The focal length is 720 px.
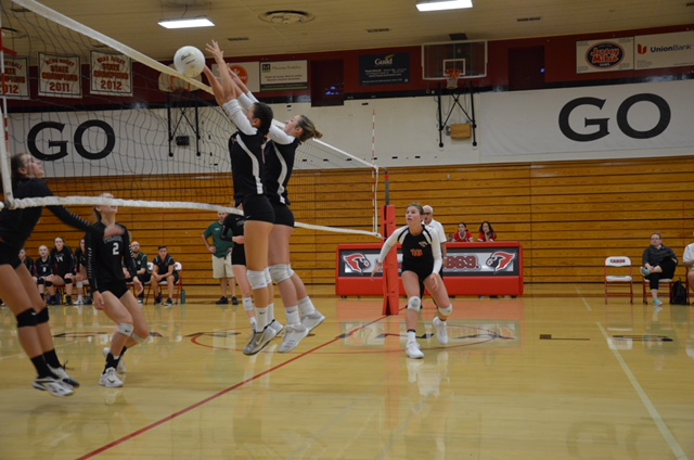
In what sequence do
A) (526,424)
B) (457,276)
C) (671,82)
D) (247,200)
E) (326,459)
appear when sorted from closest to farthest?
(326,459) → (526,424) → (247,200) → (457,276) → (671,82)

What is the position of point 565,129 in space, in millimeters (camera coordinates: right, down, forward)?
(5801, -2663, 19203)

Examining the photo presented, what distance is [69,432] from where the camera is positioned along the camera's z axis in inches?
188

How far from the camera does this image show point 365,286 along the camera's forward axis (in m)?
16.0

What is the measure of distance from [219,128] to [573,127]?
964cm

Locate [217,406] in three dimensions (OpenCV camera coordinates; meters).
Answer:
(-1.00, 1.35, 5.55)

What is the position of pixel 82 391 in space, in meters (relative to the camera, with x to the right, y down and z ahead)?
(-2.28, 1.39, 6.25)

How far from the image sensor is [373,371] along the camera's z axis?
279 inches

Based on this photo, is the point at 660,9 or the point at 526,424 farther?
the point at 660,9

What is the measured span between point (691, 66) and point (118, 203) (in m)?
17.0

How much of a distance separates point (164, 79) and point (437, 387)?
616 inches

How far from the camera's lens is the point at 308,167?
2020 cm

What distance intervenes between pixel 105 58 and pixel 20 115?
3.13 m

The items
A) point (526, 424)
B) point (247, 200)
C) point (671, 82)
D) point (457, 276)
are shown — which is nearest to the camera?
point (526, 424)

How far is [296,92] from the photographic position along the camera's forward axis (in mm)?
20781

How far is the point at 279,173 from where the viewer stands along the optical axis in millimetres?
6180

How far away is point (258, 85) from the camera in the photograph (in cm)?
2098

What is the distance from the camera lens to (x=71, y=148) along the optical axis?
67.5 ft

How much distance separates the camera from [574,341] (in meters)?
9.11

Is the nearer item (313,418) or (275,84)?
(313,418)

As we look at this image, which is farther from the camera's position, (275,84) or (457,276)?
(275,84)

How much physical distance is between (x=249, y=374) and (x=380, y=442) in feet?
9.02

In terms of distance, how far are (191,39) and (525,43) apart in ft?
30.0
